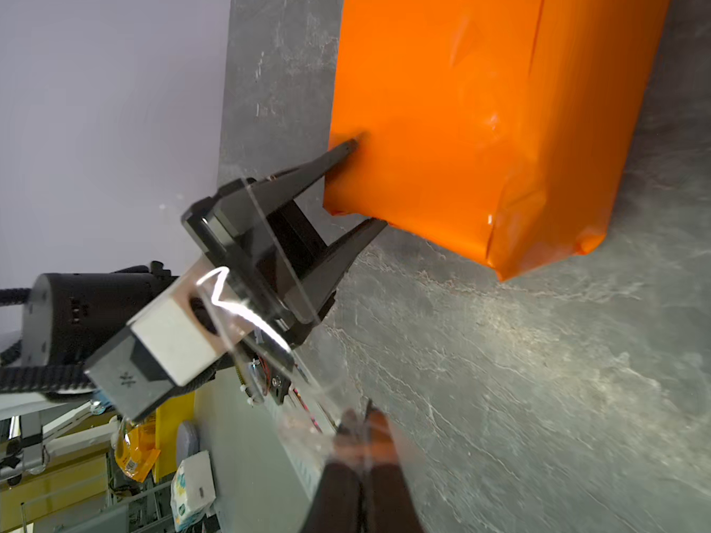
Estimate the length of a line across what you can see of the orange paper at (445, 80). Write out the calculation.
Real size ≈ 14.8 cm
Edge pixels: (337, 68), (640, 104)
Size in pixels = √((640 − 337)² + (104 − 68)²) = 305 px
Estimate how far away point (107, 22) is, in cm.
53.6
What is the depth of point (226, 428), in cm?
64.7
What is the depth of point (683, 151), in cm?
14.9
